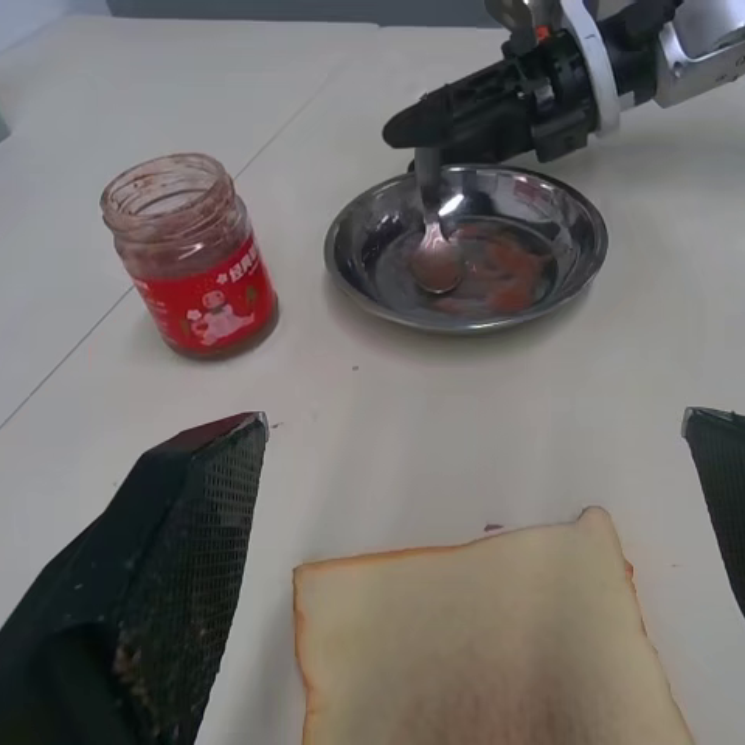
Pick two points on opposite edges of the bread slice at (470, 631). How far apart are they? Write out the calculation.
Real span ≈ 10.5 cm
Edges: (297, 638), (641, 626)
Span in the image = √((641 - 297)² + (638 - 626)²) = 344 px
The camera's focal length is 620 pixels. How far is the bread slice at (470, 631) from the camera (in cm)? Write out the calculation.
Distance from the camera = focal length · real span / span in the image = 620 · 10.5 / 344 = 18.9 cm
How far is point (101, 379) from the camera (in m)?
0.292
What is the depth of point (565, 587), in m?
0.194
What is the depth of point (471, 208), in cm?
34.8
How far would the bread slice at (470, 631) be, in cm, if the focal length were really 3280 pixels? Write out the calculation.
Distance from the camera = focal length · real span / span in the image = 3280 · 10.5 / 344 = 100.1 cm
